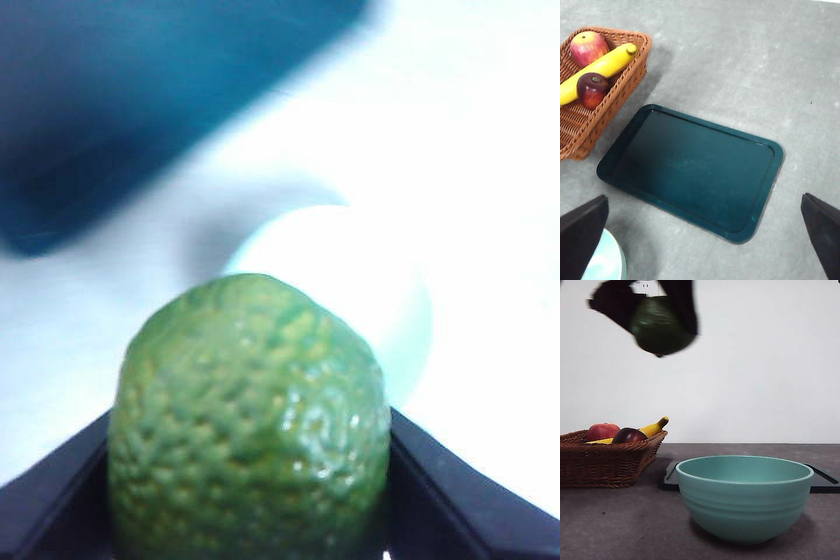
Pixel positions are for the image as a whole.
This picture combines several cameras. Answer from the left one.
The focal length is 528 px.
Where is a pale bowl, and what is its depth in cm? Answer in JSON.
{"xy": [359, 281], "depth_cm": 32.7}
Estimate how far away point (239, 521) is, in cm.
7.2
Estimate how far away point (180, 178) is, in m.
0.30
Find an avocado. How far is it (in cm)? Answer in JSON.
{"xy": [249, 424], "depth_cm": 7.4}
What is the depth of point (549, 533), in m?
0.07
